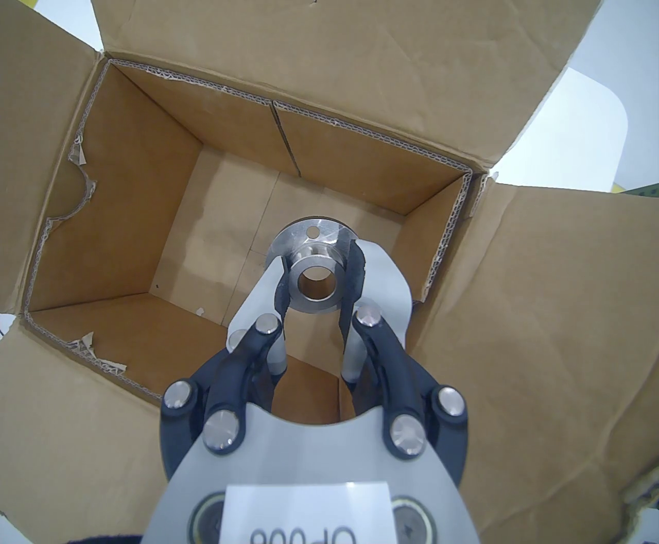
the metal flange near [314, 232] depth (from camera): 135 mm
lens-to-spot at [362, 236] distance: 314 mm
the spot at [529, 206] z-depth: 131 mm
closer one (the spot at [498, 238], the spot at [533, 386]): the spot at [533, 386]
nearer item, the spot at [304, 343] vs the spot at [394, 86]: the spot at [394, 86]
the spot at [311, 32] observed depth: 131 mm
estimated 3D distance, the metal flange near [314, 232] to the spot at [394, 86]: 96 mm
